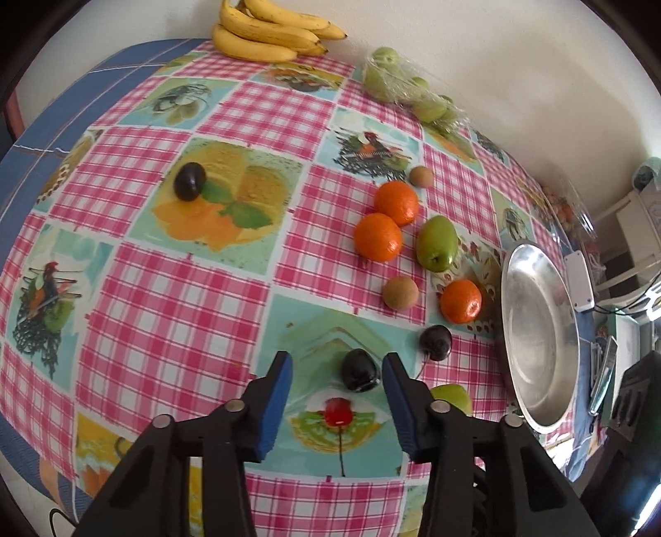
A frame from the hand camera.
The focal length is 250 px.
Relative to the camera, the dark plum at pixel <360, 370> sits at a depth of 145 millimetres.
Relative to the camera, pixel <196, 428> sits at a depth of 66 millimetres.
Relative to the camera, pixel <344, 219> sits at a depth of 203 millimetres.
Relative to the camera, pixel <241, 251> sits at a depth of 166 millimetres.
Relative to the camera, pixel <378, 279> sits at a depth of 195 millimetres.
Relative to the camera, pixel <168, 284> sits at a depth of 142 millimetres.
